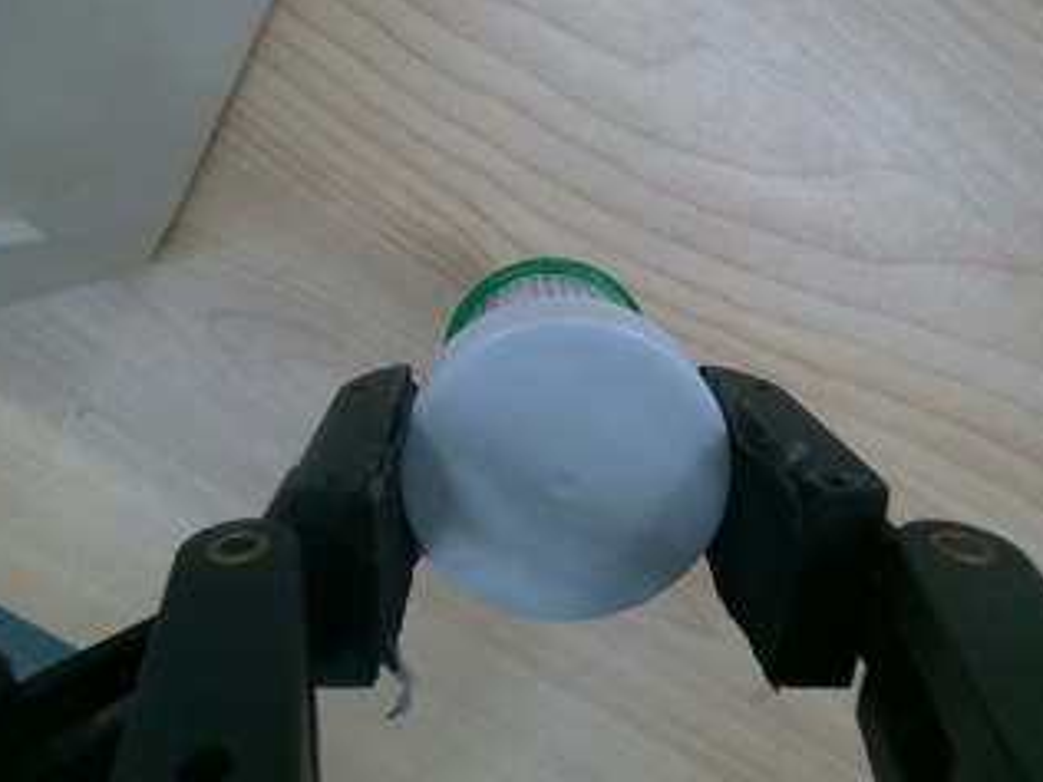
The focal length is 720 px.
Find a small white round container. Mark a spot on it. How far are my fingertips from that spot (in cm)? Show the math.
Where the fingertips would meet: pixel (553, 427), depth ~ 11.2 cm
Small white round container: pixel (562, 456), depth ~ 7.4 cm
Ahead = object depth - fingertip depth = 7.4 - 11.2 = -3.8 cm
Right of the fingertips ~ -0.2 cm
Down from the fingertips ~ 0.1 cm
Total distance = sqrt(ahead**2 + right**2 + down**2) = sqrt((-3.8)**2 + (-0.2)**2 + 0.1**2) = 3.8 cm
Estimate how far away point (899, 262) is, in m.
0.18
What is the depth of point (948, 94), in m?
0.17
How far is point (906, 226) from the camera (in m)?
0.18
